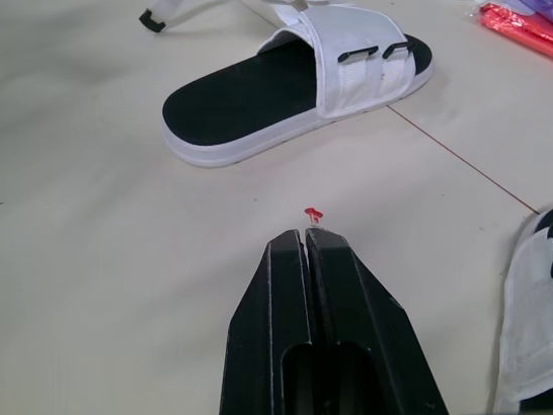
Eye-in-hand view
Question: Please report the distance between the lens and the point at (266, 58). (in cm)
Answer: 32.2cm.

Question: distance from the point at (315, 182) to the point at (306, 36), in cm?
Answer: 10.7cm.

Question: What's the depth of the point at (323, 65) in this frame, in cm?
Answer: 27.2cm.

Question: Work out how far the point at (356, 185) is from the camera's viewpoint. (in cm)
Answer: 26.8cm.

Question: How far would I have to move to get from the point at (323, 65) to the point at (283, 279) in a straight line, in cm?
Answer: 23.0cm.

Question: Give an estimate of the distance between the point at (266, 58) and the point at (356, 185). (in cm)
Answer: 13.5cm.

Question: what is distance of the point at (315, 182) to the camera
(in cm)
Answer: 26.9cm.

